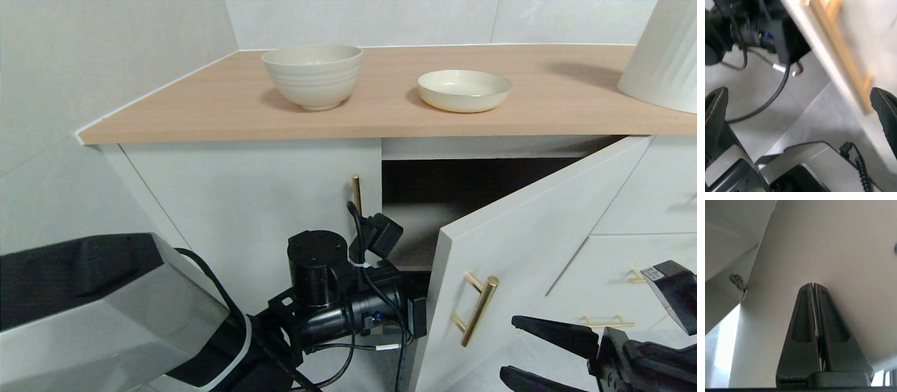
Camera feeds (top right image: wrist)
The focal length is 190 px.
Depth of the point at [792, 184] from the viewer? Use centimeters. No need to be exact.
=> 77
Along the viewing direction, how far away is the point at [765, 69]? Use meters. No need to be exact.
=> 0.74
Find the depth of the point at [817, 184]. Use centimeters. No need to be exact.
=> 76
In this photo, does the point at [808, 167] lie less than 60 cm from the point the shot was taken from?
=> no
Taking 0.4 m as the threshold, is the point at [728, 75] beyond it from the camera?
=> yes
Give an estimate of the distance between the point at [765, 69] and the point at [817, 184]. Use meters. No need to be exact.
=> 0.50
